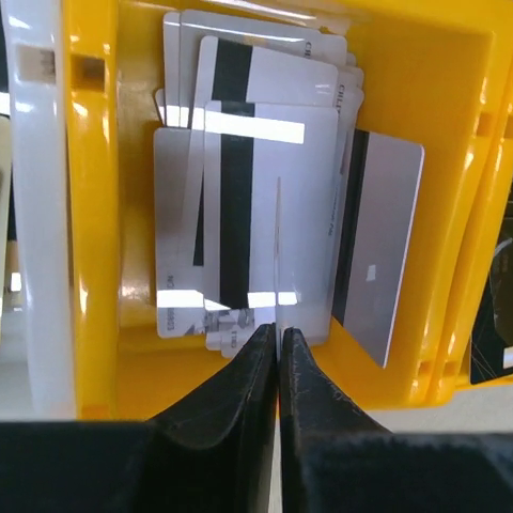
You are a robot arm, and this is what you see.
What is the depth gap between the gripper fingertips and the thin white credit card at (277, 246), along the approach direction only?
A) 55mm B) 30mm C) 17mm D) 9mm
A
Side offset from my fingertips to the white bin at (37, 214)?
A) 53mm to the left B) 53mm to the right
A
